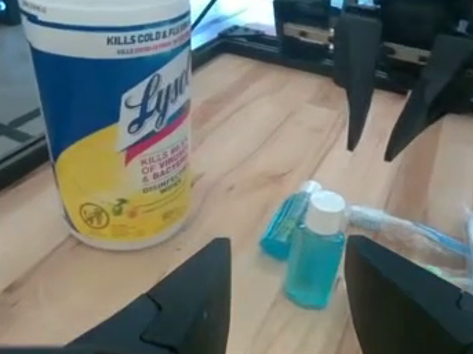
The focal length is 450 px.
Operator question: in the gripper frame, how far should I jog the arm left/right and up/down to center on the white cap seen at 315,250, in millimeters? 31 mm to the right and 92 mm down
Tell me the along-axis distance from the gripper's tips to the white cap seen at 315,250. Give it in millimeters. 166 mm
